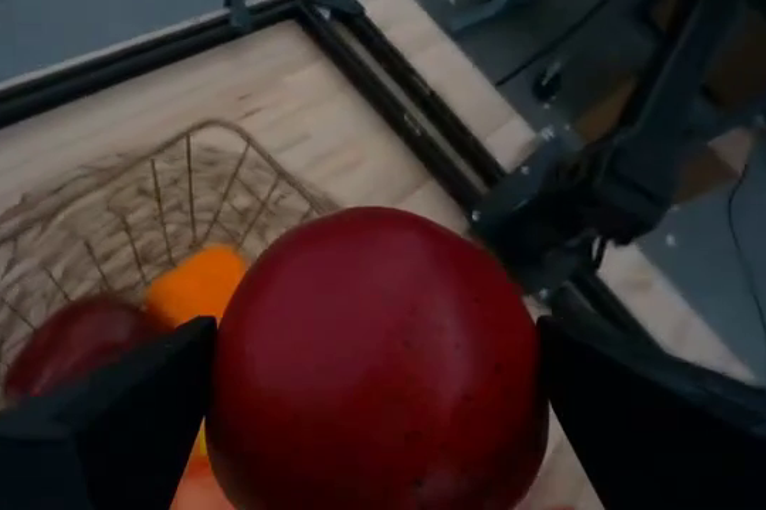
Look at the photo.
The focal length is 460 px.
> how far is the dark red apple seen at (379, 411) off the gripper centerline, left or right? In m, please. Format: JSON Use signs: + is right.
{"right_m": -0.003}
